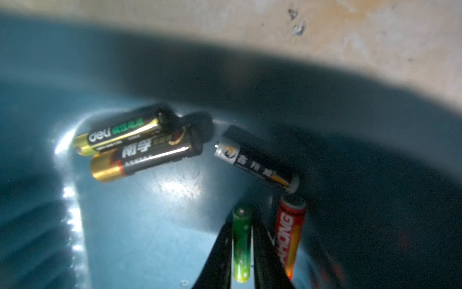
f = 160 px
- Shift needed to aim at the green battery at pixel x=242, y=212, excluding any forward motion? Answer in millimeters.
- 1 mm to the left / 19 mm up
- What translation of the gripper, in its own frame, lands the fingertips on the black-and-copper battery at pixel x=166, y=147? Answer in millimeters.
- 34 mm to the left / 55 mm up / 2 mm back
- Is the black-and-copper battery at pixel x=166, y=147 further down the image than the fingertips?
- no
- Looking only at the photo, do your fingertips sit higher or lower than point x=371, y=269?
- higher
